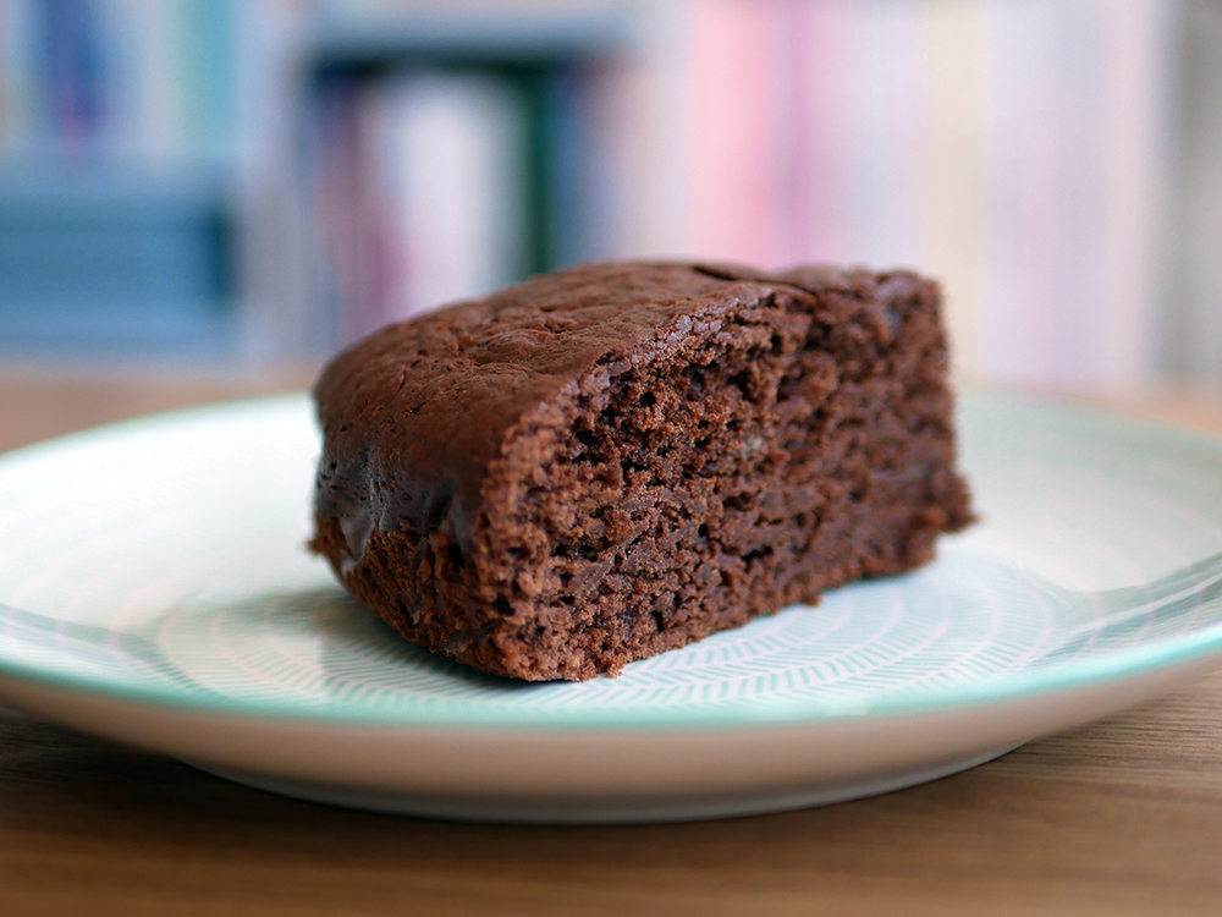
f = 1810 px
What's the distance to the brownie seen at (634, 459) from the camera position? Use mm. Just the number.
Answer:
242
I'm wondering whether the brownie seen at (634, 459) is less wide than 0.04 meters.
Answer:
no
